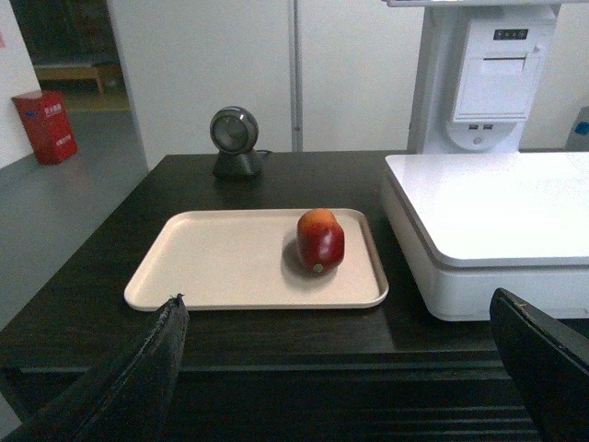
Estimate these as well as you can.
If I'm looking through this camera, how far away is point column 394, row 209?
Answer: approx. 50.3cm
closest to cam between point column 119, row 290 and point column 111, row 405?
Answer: point column 111, row 405
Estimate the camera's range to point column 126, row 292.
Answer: approx. 42.0cm
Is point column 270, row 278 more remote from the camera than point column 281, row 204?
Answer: no
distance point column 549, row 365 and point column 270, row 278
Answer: approx. 38.8cm
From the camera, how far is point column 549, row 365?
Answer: approx. 7.8cm
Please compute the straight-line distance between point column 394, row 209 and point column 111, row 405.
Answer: approx. 46.6cm
